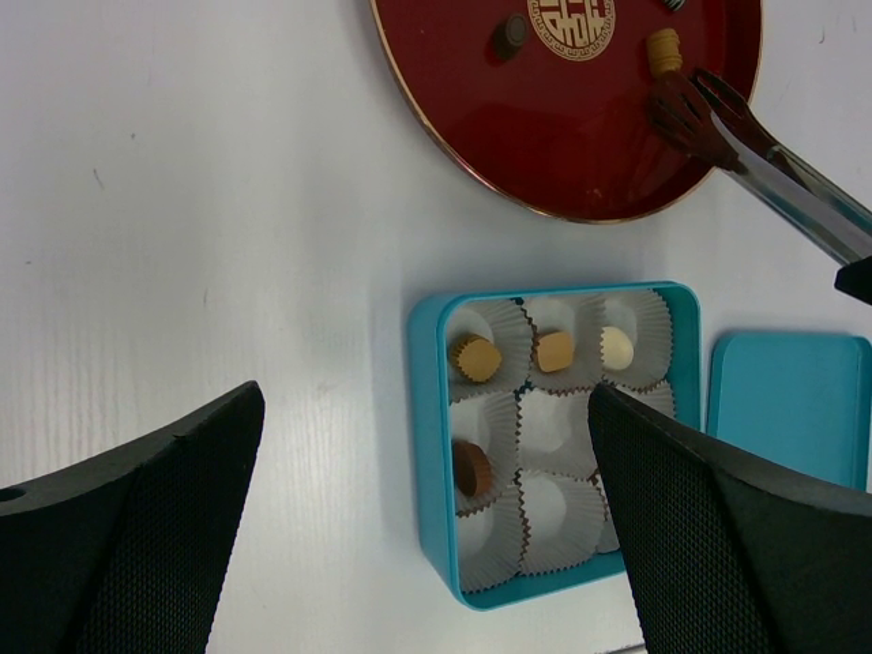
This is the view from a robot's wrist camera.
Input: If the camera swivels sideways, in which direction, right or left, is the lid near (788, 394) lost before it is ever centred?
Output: Left
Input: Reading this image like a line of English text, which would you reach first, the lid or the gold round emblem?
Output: The gold round emblem
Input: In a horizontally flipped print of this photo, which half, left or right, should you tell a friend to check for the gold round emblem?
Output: Left
